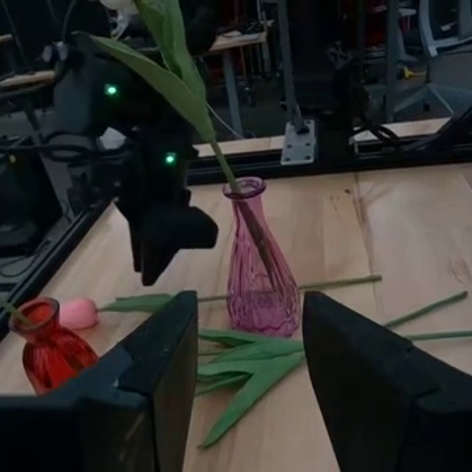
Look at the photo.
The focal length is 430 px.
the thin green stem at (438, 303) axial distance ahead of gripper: 247 mm
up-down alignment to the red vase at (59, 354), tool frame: 135 mm down
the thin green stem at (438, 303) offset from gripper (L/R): 191 mm right
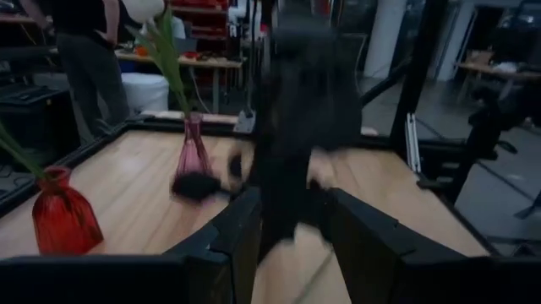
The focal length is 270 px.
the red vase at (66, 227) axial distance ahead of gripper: 180 mm
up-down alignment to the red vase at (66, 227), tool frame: 140 mm down
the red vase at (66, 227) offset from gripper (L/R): 259 mm left
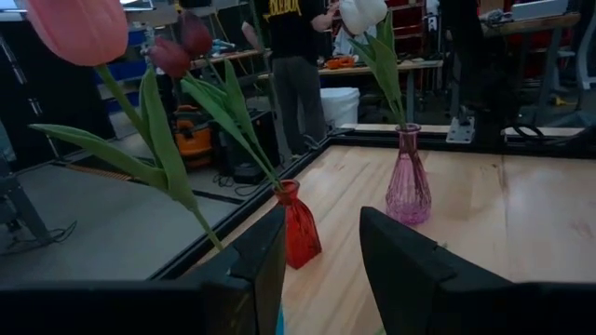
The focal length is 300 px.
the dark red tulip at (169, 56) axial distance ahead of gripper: 238 mm
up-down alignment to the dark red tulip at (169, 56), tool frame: 60 mm up
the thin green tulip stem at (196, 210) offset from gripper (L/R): 82 mm left
